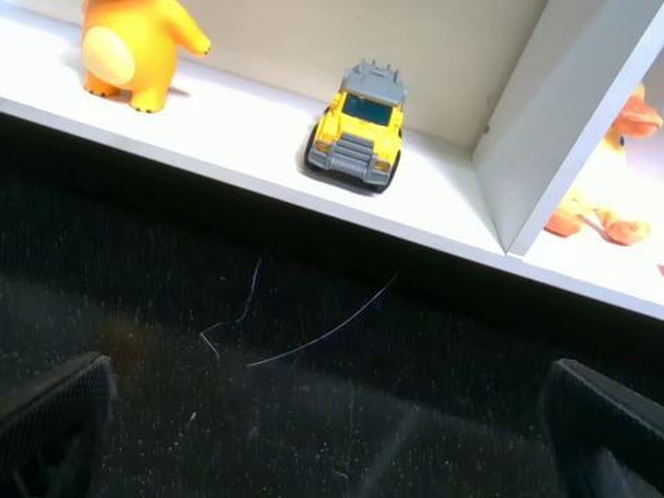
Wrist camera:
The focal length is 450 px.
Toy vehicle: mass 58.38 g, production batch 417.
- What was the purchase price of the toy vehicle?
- The photo does not show its price.
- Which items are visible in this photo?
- A toy vehicle, an orange-yellow figurine, a partly visible orange toy, a shelf and gripper fingers.
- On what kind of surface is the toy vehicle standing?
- A white shelf.
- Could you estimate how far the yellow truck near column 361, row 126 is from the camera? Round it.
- approx. 12 in
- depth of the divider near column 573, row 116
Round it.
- approx. 11 in
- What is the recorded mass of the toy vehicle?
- 58.38 g.
